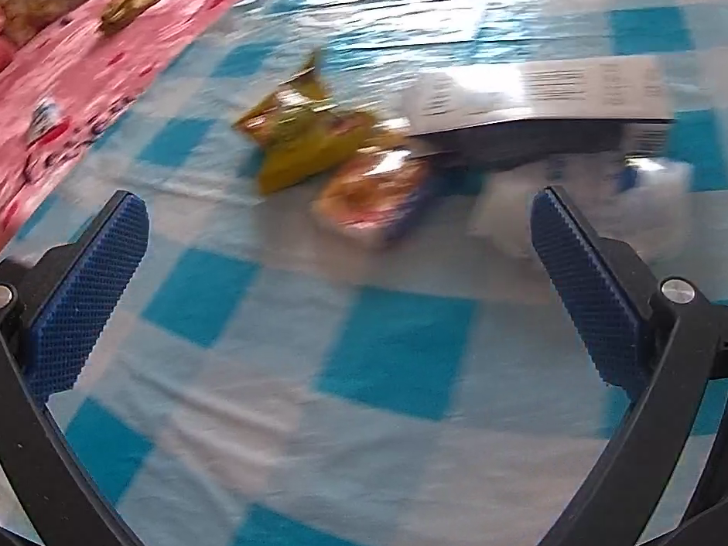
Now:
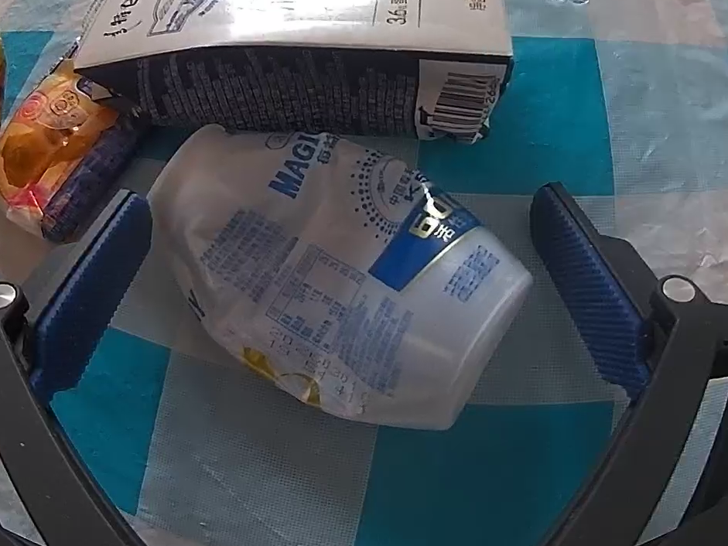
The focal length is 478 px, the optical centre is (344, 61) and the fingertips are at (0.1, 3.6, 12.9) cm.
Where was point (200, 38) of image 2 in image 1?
[504, 116]
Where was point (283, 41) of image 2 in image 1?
[551, 116]
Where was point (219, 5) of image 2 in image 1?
[507, 98]
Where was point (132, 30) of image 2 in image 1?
[453, 111]
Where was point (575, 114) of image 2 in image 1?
[707, 149]
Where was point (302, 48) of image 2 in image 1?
[561, 119]
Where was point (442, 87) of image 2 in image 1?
[637, 138]
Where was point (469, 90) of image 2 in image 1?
[652, 139]
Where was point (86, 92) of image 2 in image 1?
[409, 153]
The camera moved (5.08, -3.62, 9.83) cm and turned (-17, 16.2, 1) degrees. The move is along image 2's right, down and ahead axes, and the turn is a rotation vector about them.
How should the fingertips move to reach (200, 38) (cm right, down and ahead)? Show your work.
Match in image 1: (504, 116)
Lens distortion: too large to triangulate
Estimated depth ≈ 12.3 cm
Right of the camera = (x − centre x) × depth / focal length = (200 − 344) × 12.3 / 478 = -3.7 cm
Down from the camera = (y − centre y) × depth / focal length = (38 − 61) × 12.3 / 478 = -0.6 cm
Offset = (right, down, depth) − fingertips = (-3.7, -0.6, 12.3) − (0.1, 3.6, 12.9) = (-3.8, -4.2, -0.6) cm
Between the fingers? no
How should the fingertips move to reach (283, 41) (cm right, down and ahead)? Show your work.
Match in image 1: (551, 116)
Lens distortion: too large to triangulate
Estimated depth ≈ 11.8 cm
Right of the camera = (x − centre x) × depth / focal length = (283 − 344) × 11.8 / 478 = -1.5 cm
Down from the camera = (y − centre y) × depth / focal length = (41 − 61) × 11.8 / 478 = -0.5 cm
Offset = (right, down, depth) − fingertips = (-1.5, -0.5, 11.8) − (0.1, 3.6, 12.9) = (-1.6, -4.1, -1.1) cm
Between the fingers? no
